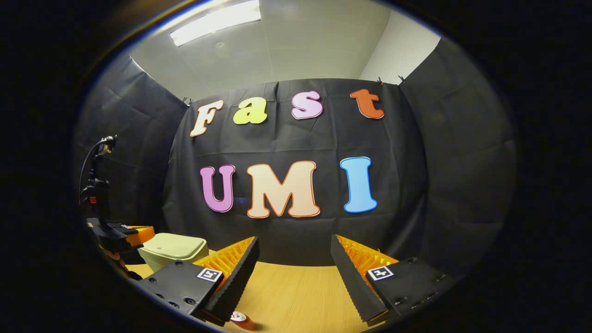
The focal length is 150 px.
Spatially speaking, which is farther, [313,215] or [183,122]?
[183,122]

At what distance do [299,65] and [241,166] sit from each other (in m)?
2.255

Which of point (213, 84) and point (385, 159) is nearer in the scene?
point (385, 159)

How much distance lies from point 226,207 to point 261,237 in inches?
10.53

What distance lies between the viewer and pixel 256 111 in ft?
2.881

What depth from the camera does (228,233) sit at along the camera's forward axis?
2.331 feet

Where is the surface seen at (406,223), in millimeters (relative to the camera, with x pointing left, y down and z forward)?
(-598, 329, 595)

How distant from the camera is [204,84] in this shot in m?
1.935

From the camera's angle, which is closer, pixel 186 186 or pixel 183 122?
pixel 186 186

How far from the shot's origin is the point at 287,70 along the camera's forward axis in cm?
196.9

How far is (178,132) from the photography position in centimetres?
90.4

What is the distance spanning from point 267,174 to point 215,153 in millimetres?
396

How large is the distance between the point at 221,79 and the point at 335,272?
10.530 feet

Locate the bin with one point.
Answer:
(173, 250)

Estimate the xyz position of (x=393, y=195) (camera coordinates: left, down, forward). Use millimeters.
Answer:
(-493, 147, 630)

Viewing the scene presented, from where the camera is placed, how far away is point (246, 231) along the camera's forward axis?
0.703 meters

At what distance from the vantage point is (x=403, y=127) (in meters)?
0.705

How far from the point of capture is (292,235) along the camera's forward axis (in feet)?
2.200

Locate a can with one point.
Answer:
[240,318]
